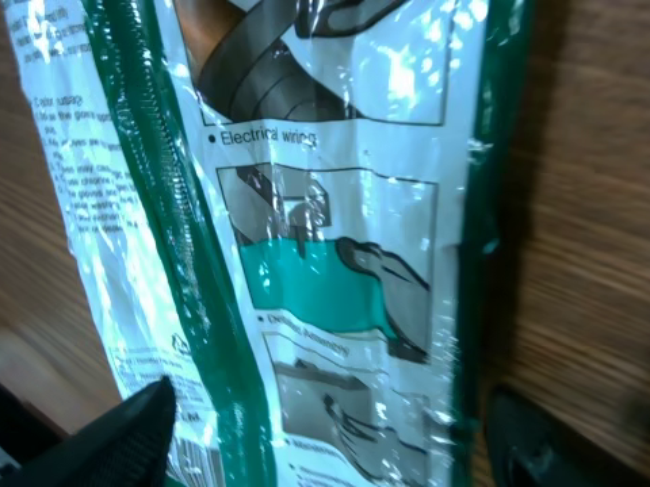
Which of these is closer to the viewer: the spot at (564,413) or the spot at (343,165)?
a. the spot at (343,165)
b. the spot at (564,413)
a.
Depth reading at the spot at (72,58)?
a. 16.0cm
b. 9.8cm
b.
For the spot at (382,129) and the spot at (434,425), whose distance to the camera is larger?
a. the spot at (382,129)
b. the spot at (434,425)
b.
Range to the spot at (127,451)?
a. 29.9cm
b. 7.4cm
c. 14.9cm
d. 59.9cm
b.
Please tell me the depth of the spot at (318,53) as seen from the camera.
a. 13.2cm
b. 7.1cm
c. 3.8cm
d. 24.9cm
b.
Measure how far the spot at (564,413) and the spot at (434,425) are from each other.
a. 3.0cm
b. 10.5cm
c. 1.6cm
d. 5.6cm
a.
